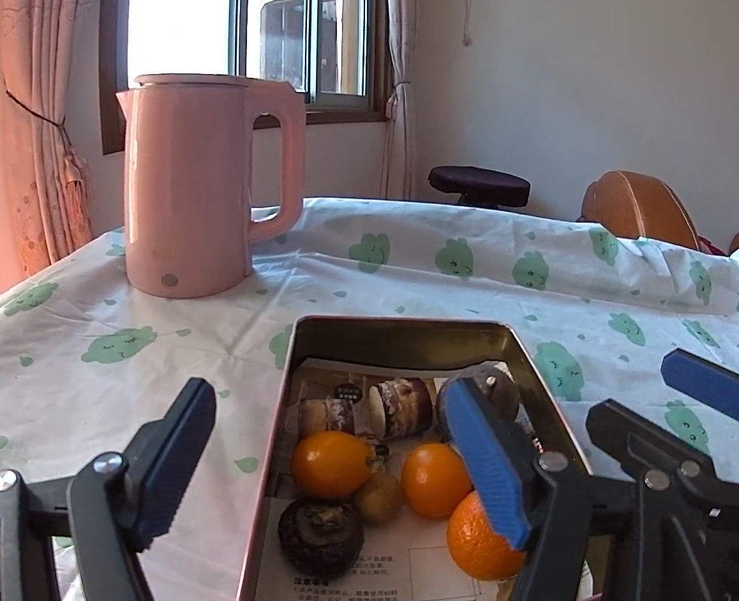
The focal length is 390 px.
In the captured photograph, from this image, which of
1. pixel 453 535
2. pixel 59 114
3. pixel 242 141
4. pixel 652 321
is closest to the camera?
pixel 453 535

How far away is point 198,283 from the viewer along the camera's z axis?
1.143ft

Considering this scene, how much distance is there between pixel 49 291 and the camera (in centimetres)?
27.8

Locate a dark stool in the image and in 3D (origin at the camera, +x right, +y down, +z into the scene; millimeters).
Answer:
(478, 181), at (598, -628, 1975)

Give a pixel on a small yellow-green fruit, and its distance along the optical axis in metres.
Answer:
(380,494), 0.163 metres

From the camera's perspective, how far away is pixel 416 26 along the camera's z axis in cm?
199.0

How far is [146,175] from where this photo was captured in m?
0.299

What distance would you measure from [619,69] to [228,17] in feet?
7.345

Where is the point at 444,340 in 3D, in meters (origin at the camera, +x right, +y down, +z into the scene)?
(0.053, 0.028, 0.269)

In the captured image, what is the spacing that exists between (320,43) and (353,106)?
474mm

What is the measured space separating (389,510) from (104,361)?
236mm

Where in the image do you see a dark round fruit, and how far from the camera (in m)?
(320,532), 0.142 m

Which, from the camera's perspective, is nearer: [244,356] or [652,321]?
[244,356]

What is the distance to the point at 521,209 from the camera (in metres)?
2.402

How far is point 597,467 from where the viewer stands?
0.656 ft

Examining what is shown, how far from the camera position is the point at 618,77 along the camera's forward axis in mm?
1773

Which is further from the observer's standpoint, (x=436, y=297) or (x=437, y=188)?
(x=437, y=188)

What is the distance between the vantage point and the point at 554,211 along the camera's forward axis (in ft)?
7.632

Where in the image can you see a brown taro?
(494, 395)

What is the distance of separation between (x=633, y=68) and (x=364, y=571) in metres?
2.756

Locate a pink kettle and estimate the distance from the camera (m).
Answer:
(207, 184), 0.324 m

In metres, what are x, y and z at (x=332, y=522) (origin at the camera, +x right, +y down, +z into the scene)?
(-0.013, 0.093, 0.145)

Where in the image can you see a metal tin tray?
(405, 328)
